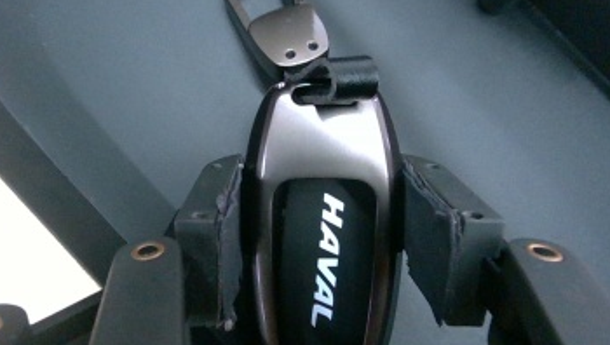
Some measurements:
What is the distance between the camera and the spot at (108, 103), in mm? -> The camera is 115 millimetres from the spot at (108, 103).
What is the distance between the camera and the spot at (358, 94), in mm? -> The camera is 86 millimetres from the spot at (358, 94).
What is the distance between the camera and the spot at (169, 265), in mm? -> The camera is 62 millimetres from the spot at (169, 265).
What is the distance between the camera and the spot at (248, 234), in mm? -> The camera is 90 millimetres from the spot at (248, 234).
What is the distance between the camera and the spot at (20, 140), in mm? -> The camera is 110 millimetres from the spot at (20, 140).
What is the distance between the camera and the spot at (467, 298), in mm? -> The camera is 73 millimetres from the spot at (467, 298).
